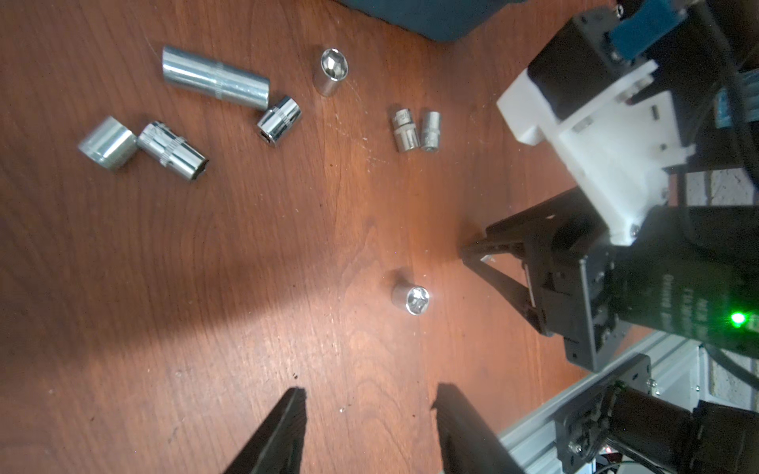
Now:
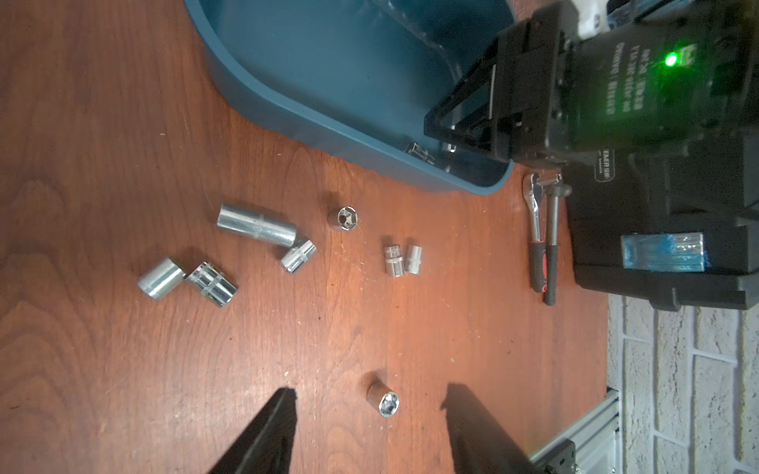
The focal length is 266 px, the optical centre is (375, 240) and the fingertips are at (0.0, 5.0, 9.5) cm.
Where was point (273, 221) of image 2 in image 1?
[237, 72]
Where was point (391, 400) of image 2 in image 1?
[422, 296]
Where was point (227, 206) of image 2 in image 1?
[171, 49]
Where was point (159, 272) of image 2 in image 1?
[103, 133]
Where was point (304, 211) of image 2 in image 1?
[281, 71]
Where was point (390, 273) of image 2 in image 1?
[402, 148]
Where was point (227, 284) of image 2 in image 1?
[190, 149]
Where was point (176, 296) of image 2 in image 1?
[138, 173]
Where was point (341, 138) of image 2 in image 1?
out of view
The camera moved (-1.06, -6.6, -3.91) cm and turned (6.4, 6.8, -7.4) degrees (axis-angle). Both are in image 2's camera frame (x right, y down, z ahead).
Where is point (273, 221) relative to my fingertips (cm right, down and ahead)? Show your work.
In image 1: (237, 72)
Lens distortion: small
Corrected for the turn = (237, 72) rotated by (-6.4, -6.8, 7.4) degrees = (227, 84)
Parallax in y = 84 − 221 = -137 px
Pixels from centre = 84 − 240 = -156 px
Depth = (focal length × move down − pixels from centre × move ahead) ÷ parallax = (266 × (-6.6) − (-156) × (-3.91)) ÷ (-137) = (-1755.6 − 609.96) ÷ (-137) = -2365.56 ÷ (-137) = 17.3 cm
Right of the camera = (x − centre x) × depth ÷ focal length = (273 − 375) × 17.3 ÷ 266 = -6.6 cm
Down from the camera = (y − centre y) × depth ÷ focal length = (221 − 240) × 17.3 ÷ 266 = -1.2 cm
From the fingertips = (right, down, depth) − fingertips = (-6.6, -1.2, 17.3) − (0.0, 5.0, 9.5) = (-6.6, -6.2, 7.8) cm
Between the fingers? no
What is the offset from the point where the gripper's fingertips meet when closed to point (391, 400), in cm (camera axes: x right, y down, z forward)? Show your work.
In image 1: (422, 296)
Lens distortion: small, but non-square pixels can throw off triangulation
Depth ≈ 22.9 cm
Right of the camera ≈ 1.5 cm
Down from the camera ≈ 12.9 cm
From the fingertips = (right, down, depth) − fingertips = (1.5, 12.9, 22.9) − (0.0, 5.0, 9.5) = (1.5, 7.9, 13.4) cm
Between the fingers? no
